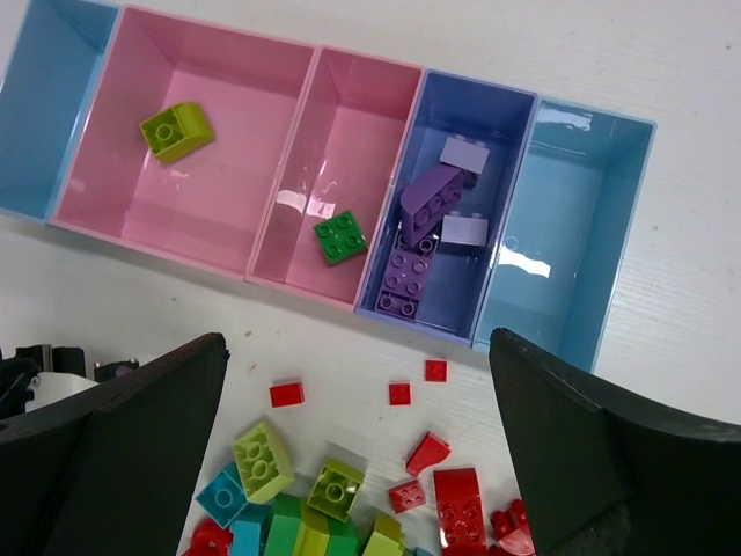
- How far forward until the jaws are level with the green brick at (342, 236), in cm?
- ~16.4 cm.
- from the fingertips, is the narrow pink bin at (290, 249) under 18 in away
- Yes.
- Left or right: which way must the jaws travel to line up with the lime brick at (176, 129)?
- Left.
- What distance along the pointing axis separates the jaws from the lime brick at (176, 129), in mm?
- ~249 mm.
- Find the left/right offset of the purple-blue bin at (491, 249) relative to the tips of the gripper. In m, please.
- Right 0.080 m.
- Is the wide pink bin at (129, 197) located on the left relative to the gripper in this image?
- Yes.
